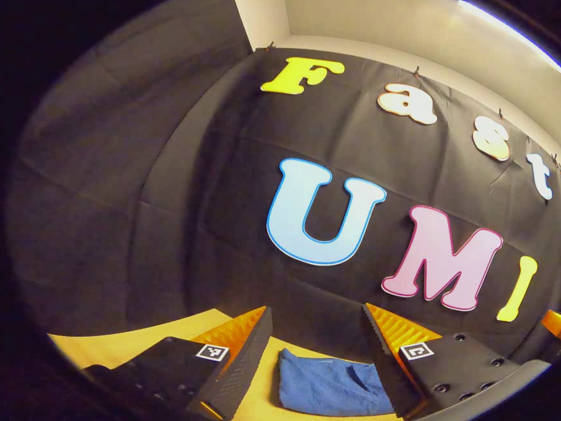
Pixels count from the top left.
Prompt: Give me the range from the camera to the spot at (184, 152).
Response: 729 millimetres

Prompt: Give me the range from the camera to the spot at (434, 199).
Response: 487 millimetres

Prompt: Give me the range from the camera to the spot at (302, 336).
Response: 526 millimetres

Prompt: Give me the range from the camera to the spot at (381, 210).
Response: 534 millimetres

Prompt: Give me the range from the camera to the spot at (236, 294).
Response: 621 millimetres

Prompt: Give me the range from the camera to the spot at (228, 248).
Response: 650 millimetres

